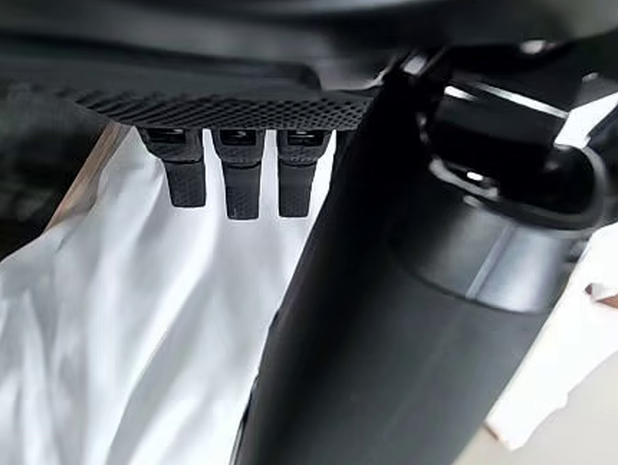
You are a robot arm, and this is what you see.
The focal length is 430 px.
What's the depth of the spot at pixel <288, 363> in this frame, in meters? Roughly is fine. 0.08 meters
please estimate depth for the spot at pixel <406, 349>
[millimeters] 71 millimeters
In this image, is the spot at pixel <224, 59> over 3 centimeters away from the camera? yes
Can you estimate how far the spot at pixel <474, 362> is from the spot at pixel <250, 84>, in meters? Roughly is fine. 0.06 meters
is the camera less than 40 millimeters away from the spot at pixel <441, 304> no
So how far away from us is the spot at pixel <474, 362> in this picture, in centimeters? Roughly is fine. 7 centimeters
